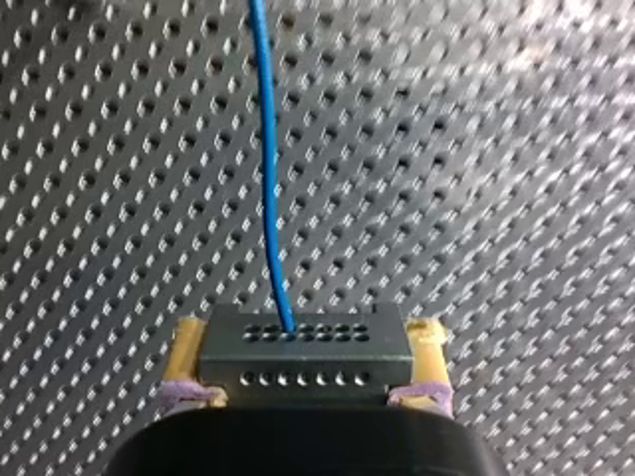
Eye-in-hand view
Tell me if the black connector @ (304,375) is beyond 6 cm from the camera. Return a boolean.

True

camera to the point at (147,415) distance pls
Answer in cm.

38.8 cm

What is the Euclidean distance between the point at (193,169) and the black connector @ (304,375), in cm?

24.7 cm

Can you tell how far the point at (193,169) is from the camera, in cm?

34.0 cm

What's the camera's distance to the point at (338,237), in cm?

35.6 cm

What's the distance from my viewpoint to the point at (72,74), in cm?

32.5 cm

